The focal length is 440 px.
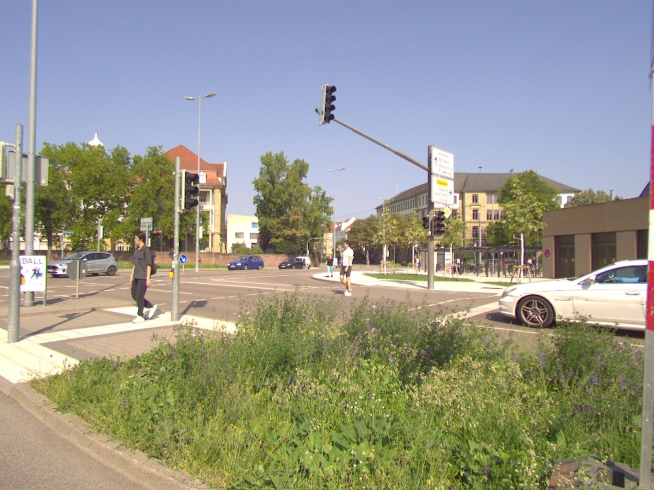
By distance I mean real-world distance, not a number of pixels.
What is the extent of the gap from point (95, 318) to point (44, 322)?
1008mm

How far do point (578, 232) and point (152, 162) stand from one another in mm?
59554

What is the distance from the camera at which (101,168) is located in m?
64.0

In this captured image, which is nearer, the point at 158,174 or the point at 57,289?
the point at 57,289

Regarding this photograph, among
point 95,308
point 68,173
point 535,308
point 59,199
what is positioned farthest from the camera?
point 68,173

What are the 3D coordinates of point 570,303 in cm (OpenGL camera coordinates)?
(459, -108, -864)

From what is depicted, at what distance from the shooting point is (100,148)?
68.8m

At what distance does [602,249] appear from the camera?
27.2 meters

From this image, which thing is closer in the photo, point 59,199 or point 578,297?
point 578,297

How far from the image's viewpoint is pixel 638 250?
953 inches

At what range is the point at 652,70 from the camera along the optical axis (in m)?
2.51

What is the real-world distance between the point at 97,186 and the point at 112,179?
463 cm

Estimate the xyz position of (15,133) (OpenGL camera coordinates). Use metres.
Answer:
(-5.13, 1.79, -6.90)

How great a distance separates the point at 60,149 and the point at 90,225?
12.3 m

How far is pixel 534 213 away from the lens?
22957 mm

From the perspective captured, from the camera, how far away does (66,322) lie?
8.98 metres

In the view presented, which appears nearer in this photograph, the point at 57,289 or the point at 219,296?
the point at 219,296

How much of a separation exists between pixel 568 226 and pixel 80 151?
67.1 metres

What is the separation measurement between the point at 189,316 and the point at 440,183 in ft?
43.8

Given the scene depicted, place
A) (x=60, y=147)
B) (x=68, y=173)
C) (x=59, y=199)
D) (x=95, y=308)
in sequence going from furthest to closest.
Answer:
(x=68, y=173)
(x=60, y=147)
(x=59, y=199)
(x=95, y=308)

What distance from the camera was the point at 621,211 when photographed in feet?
83.8

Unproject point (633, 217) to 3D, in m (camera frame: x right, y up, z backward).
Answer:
(16.45, 1.43, -24.77)

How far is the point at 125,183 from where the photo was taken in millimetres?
65826
